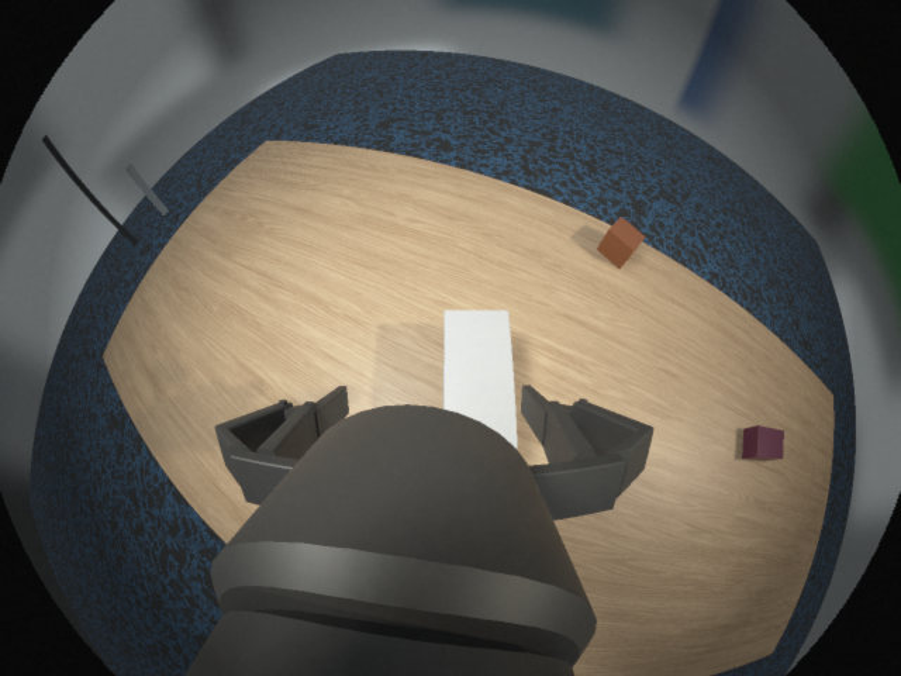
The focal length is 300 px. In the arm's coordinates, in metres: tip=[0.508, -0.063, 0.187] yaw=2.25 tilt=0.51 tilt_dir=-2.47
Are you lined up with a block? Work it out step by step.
Block: pixel (480, 368)
Where the gripper would land: (440, 423)
Error right in the image ~ 0.035 m
Error up in the image ~ 0.037 m
Image right, in the arm's axes = (cos(yaw), sin(yaw)) = (cos(2.25), sin(2.25)) = (-0.628, 0.778)
Image up, in the arm's axes = (-sin(yaw), cos(yaw)) = (-0.778, -0.628)
Move = error right * image right + error up * image up = 0.035 * (-0.628, 0.778) + 0.037 * (-0.778, -0.628) = (-0.051, 0.004) m
Target = tip + move = (0.508, -0.063) + (-0.051, 0.004) = (0.457, -0.059) m
Distance to move = sqrt((-0.051)**2 + 0.004**2) = 0.051 m
Lined up (within 0.02 m)? 0.051 >= 0.02, so no
